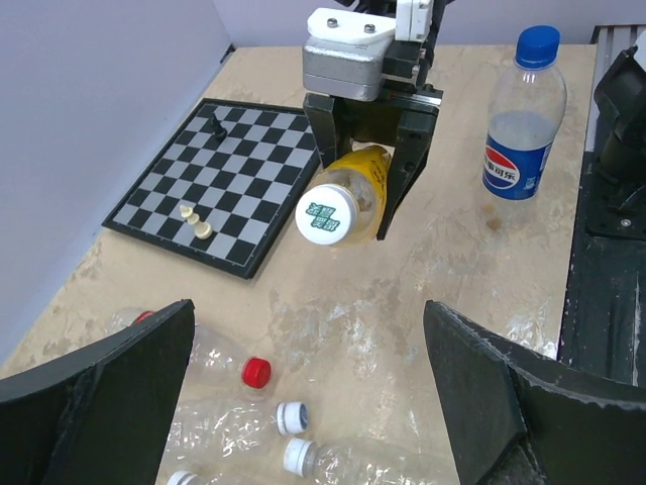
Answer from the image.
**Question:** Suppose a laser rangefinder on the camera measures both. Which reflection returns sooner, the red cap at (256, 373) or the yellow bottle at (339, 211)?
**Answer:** the yellow bottle

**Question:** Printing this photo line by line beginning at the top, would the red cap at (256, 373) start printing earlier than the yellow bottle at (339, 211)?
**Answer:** no

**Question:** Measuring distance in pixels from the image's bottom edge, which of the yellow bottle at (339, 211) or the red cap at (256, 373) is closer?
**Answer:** the red cap

